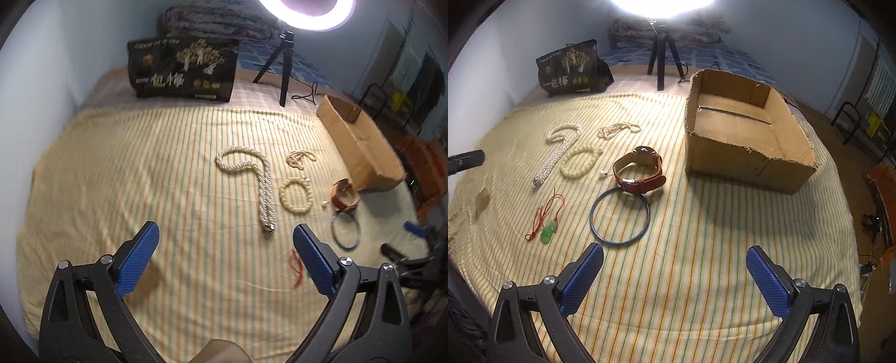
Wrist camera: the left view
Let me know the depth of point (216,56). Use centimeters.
About 28.5cm.
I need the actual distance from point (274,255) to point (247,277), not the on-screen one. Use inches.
About 1.7in.
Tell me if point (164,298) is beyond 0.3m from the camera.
No.
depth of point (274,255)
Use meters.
About 0.194m.
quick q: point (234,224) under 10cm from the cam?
No.
